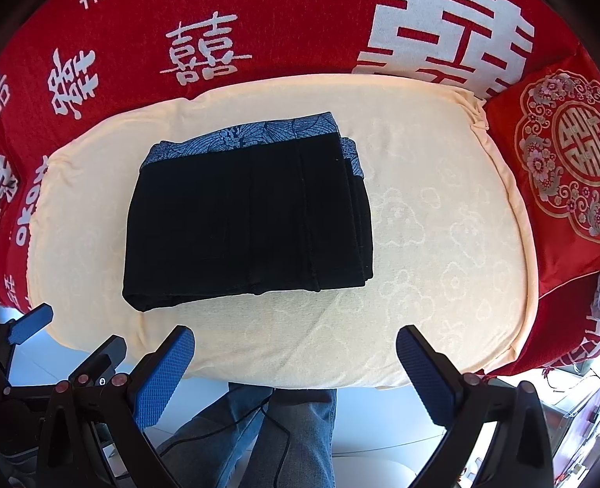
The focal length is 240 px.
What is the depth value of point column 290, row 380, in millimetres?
~285 millimetres
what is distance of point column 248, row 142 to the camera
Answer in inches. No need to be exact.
~10 inches
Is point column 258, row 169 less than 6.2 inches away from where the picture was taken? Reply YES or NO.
NO
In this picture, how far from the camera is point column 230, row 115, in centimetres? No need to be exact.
~36 centimetres
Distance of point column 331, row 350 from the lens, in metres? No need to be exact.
~0.27 metres
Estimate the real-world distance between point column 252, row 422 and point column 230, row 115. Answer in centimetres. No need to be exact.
~62 centimetres
